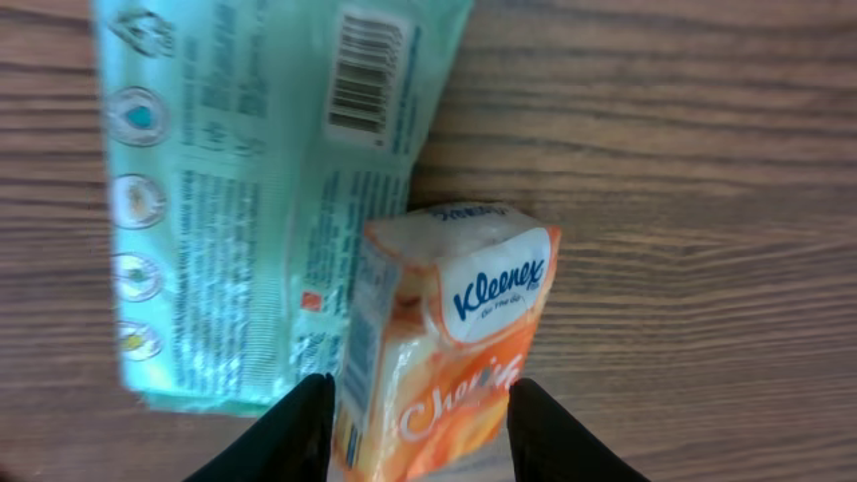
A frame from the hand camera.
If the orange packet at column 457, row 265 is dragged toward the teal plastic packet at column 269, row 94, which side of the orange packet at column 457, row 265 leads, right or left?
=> left
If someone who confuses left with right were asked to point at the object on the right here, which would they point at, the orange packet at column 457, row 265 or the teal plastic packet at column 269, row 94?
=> the teal plastic packet
